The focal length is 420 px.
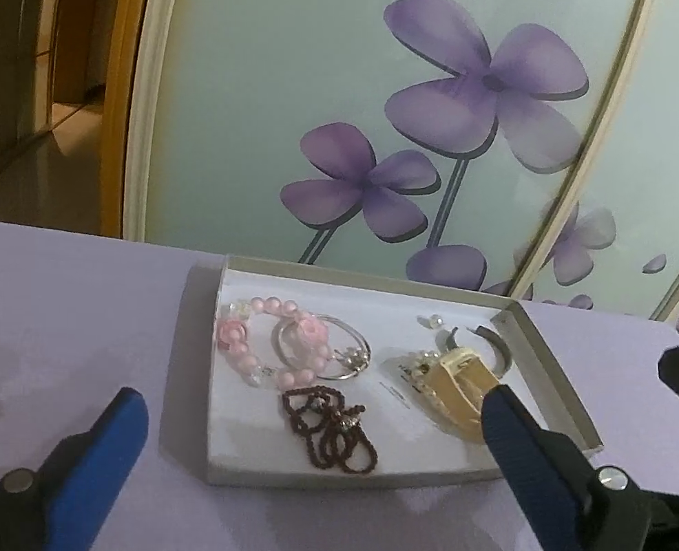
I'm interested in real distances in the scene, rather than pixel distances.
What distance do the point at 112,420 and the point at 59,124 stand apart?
10.121ft

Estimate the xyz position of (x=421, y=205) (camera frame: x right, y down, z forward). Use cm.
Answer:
(15.3, -13.1, 77.3)

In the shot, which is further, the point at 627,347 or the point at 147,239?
the point at 147,239

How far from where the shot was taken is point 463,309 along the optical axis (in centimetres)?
41.0

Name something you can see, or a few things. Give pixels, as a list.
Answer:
- pink bead bracelet [248,341]
- silver ring bangle [352,354]
- tray [216,448]
- dark bead strand [331,430]

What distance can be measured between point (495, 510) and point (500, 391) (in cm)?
19.7

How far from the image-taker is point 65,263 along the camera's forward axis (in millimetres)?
302

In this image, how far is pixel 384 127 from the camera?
0.669 metres

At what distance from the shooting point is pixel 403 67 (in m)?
0.610

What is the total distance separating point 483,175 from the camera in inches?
29.66

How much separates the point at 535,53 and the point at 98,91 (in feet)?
11.457

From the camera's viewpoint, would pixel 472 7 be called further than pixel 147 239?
No

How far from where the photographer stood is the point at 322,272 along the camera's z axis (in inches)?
14.35

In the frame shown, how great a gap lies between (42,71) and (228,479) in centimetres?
270.1

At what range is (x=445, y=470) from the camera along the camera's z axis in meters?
0.228

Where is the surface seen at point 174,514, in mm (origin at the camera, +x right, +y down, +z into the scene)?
(-85, 126, 184)

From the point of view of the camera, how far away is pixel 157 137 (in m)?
0.610
